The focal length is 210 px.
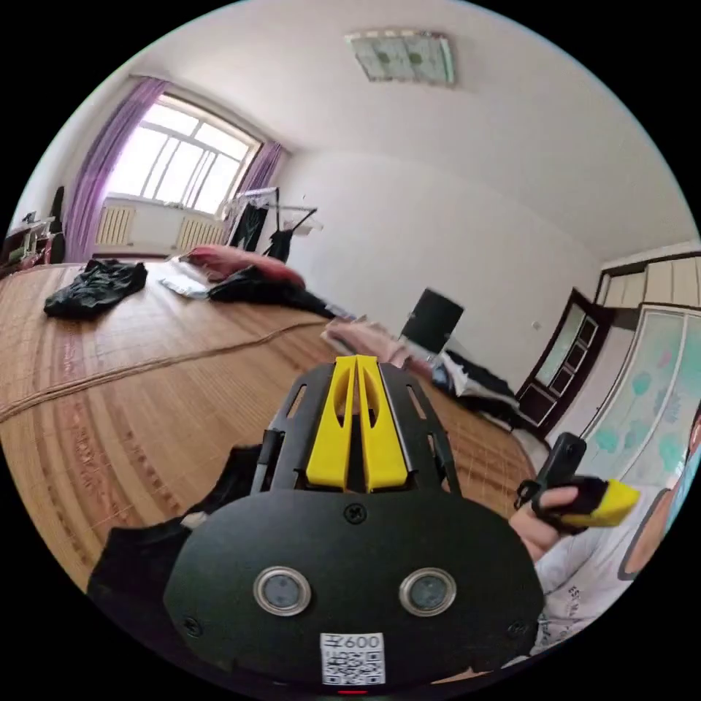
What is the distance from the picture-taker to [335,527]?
0.044 meters

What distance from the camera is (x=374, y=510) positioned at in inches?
1.89

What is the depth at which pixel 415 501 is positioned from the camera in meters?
0.049

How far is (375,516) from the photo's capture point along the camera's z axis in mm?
46
